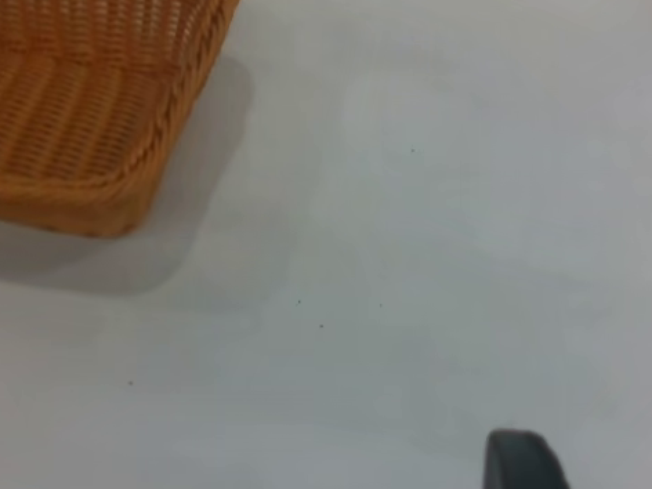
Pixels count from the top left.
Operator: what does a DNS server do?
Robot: It translates domain names into IP addresses.
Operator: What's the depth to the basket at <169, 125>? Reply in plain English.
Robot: About 452 mm.
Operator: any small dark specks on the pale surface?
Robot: yes, a few
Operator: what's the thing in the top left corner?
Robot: a brown wicker basket
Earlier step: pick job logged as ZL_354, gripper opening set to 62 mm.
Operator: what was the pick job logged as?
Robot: ZL_354
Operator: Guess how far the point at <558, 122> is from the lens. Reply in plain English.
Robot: Estimated at 567 mm.
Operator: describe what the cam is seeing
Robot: A brown wicker basket sits partly in view on a pale surface with a few tiny dark specks, and a dark gripper tip shows at the bottom right.
